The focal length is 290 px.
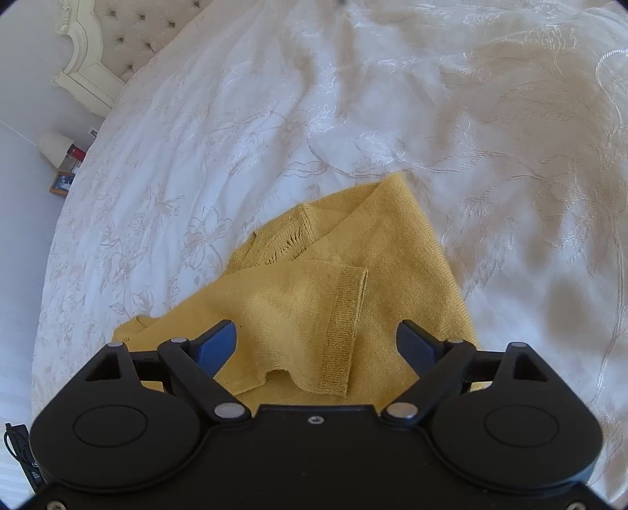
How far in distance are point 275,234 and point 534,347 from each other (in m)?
0.207

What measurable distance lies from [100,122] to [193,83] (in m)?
1.342

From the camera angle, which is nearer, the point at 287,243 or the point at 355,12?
the point at 287,243

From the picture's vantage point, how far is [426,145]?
20.1 cm

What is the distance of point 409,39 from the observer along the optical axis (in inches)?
9.94

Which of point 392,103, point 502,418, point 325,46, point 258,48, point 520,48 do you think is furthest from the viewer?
point 258,48

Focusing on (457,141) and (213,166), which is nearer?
(457,141)

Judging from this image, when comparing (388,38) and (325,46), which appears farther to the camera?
(325,46)

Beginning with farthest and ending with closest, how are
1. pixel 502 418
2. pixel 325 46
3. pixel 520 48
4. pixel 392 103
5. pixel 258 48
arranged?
pixel 258 48 > pixel 325 46 > pixel 392 103 > pixel 520 48 > pixel 502 418

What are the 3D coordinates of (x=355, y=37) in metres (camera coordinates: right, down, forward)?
(0.049, -0.296, 0.307)

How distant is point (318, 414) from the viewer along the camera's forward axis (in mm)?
57

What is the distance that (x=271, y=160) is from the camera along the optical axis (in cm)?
28.0

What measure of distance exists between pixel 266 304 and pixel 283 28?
0.554 meters

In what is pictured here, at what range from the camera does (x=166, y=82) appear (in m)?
0.652

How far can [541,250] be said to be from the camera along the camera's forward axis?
136 mm

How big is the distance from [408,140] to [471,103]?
63 mm

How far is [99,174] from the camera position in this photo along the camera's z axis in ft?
2.173

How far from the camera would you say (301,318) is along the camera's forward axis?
19.9 centimetres

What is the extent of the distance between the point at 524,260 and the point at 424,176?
0.092 metres

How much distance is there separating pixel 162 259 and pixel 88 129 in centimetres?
177.4

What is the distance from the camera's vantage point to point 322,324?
190 millimetres

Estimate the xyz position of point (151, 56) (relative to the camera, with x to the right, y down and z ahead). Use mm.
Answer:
(-855, -1036, 1039)

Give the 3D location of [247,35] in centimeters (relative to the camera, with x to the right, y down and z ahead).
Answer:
(-16.6, -52.4, 52.2)
